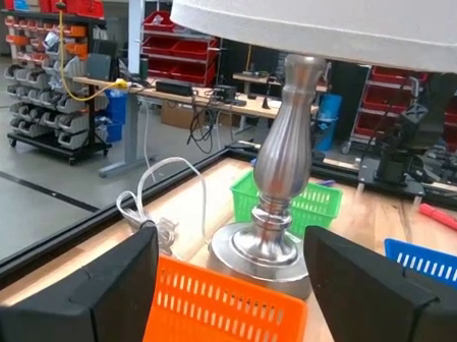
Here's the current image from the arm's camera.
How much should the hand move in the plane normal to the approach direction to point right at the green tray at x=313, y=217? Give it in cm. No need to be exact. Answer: To line the gripper up with the green tray at x=313, y=217 in its own frame, it should move 14 centimetres right and 13 centimetres down.
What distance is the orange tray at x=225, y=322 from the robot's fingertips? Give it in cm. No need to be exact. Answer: About 21 centimetres.
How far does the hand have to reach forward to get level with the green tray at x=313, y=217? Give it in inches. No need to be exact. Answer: That'd be 12 inches.
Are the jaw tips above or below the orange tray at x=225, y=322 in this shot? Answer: The jaw tips appear above the orange tray at x=225, y=322 in the shot.
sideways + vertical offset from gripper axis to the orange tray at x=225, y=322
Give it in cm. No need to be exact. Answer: In gripper coordinates, pointing the fingers straight at the orange tray at x=225, y=322 calls for a shift of 1 centimetre right and 16 centimetres down.
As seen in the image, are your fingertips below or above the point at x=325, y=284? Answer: The fingertips appear above the point at x=325, y=284 in the image.
